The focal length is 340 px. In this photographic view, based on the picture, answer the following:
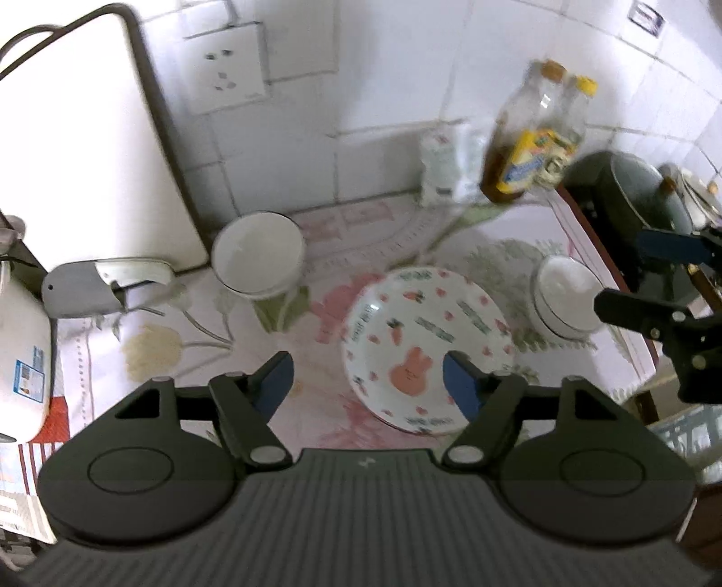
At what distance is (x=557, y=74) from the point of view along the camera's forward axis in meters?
0.336

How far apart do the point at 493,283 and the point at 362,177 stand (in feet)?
0.821

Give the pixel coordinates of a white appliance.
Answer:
(22, 339)

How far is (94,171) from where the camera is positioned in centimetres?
27.7

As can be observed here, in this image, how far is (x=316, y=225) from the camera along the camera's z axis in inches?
19.66

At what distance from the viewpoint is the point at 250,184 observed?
1.435ft

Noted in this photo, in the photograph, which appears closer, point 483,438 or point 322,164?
point 483,438

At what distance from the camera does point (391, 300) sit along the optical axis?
41.5 cm

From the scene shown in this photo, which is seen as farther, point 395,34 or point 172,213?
point 172,213

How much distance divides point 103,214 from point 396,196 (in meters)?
0.439

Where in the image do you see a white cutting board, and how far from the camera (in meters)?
(90, 158), 0.263 meters

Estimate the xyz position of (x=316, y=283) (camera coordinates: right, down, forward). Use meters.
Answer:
(-0.064, 0.006, 0.454)

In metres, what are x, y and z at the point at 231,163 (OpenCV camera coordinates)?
(-0.172, -0.150, 0.396)

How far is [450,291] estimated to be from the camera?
0.419m

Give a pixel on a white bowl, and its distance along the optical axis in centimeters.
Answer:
[256, 251], 43.8 centimeters

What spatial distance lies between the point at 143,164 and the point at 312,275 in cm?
26.5

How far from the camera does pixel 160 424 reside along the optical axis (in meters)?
0.063

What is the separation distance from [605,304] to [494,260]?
35.4 cm

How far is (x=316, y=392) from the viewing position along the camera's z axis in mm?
385

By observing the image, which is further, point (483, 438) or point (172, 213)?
point (172, 213)

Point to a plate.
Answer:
(424, 342)
